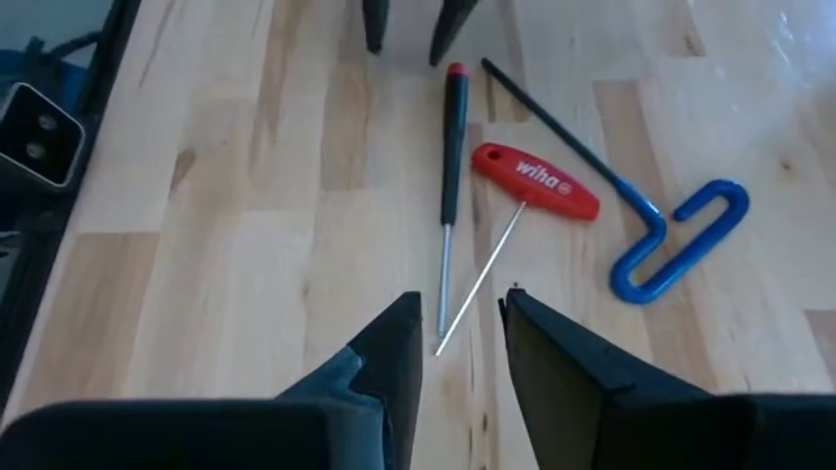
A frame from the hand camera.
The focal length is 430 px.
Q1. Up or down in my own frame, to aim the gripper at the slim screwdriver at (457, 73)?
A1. Go up.

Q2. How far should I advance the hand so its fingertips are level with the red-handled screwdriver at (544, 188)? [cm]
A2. 13.4 centimeters.

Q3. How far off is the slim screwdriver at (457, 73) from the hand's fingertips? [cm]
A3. Roughly 19.9 centimeters.

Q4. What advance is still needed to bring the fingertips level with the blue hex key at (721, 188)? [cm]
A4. I'd say 14.6 centimeters.

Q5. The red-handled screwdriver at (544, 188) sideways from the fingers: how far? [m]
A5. Maybe 0.055 meters right.

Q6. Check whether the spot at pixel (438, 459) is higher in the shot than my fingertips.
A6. No.

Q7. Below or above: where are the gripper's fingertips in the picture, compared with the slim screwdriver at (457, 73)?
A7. In the picture, the gripper's fingertips are below the slim screwdriver at (457, 73).

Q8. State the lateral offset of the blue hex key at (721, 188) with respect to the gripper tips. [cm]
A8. I'd say 16.3 centimeters right.

